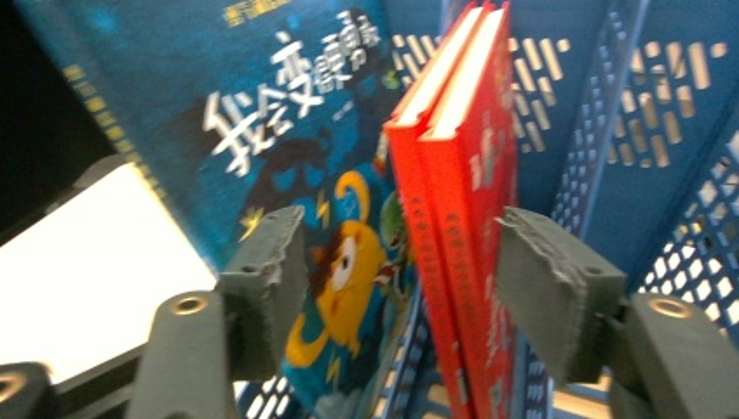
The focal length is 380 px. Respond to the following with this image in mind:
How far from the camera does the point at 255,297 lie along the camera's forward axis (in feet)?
0.23

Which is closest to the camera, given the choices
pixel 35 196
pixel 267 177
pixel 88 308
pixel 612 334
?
pixel 612 334

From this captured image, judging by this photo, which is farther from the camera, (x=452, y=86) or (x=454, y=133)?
(x=452, y=86)

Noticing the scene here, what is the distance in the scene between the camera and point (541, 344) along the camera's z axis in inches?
3.24

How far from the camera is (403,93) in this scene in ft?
1.01

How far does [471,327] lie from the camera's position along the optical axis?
163 millimetres

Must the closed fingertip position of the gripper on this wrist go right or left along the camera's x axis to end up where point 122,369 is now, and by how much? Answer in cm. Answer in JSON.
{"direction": "left", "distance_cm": 5.0}

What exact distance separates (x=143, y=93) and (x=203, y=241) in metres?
0.06

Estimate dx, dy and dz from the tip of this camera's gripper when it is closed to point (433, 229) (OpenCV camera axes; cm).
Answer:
(1.5, 0.1, 2.9)

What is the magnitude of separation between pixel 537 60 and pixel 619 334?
241 mm

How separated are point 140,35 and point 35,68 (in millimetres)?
1615

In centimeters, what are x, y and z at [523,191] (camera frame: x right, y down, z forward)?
(13.3, -1.5, 32.2)

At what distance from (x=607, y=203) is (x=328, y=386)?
0.25 m

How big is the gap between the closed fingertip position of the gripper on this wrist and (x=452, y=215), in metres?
0.03

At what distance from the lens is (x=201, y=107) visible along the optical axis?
0.467 feet

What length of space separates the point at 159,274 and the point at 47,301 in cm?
11.6

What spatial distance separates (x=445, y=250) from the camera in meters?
0.14

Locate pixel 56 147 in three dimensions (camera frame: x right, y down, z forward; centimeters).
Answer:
(-117.2, -23.2, 141.1)

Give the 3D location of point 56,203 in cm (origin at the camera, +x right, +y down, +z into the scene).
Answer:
(-122.8, -2.3, 147.8)

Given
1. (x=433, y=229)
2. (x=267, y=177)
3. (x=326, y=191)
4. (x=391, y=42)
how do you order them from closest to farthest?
(x=433, y=229)
(x=267, y=177)
(x=326, y=191)
(x=391, y=42)

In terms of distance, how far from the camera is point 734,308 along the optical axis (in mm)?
205

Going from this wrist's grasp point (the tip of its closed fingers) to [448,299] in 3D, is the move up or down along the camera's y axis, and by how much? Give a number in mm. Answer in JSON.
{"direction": "down", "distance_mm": 32}

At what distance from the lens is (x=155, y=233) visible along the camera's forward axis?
0.47 metres

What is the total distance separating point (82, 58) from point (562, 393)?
0.34 metres

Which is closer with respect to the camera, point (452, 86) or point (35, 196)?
point (452, 86)

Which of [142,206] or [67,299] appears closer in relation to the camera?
[67,299]

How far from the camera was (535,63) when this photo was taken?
0.26m
